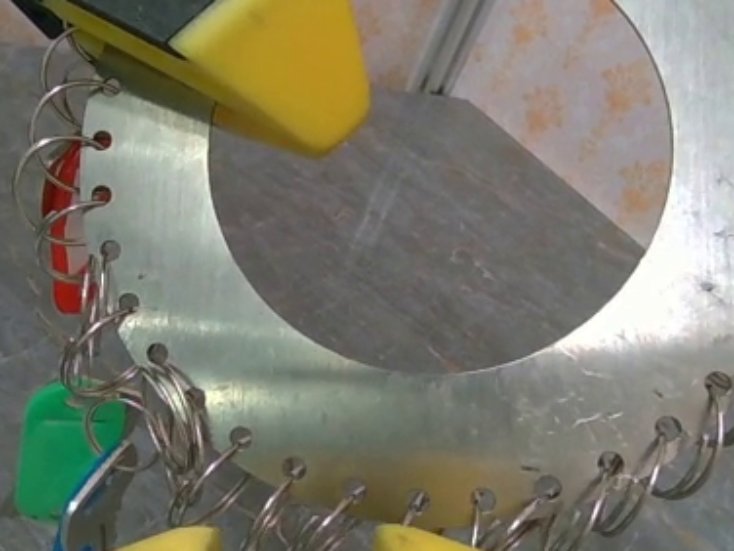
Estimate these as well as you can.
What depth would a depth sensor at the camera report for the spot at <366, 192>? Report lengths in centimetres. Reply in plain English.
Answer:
Measured from the camera, the spot at <366, 192> is 57.9 centimetres away.
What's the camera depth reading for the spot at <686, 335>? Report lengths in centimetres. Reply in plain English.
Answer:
The range from the camera to the spot at <686, 335> is 13.8 centimetres.
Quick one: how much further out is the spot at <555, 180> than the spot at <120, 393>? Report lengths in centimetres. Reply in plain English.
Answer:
Taking the spot at <120, 393> as the reference, the spot at <555, 180> is farther away by 60.5 centimetres.
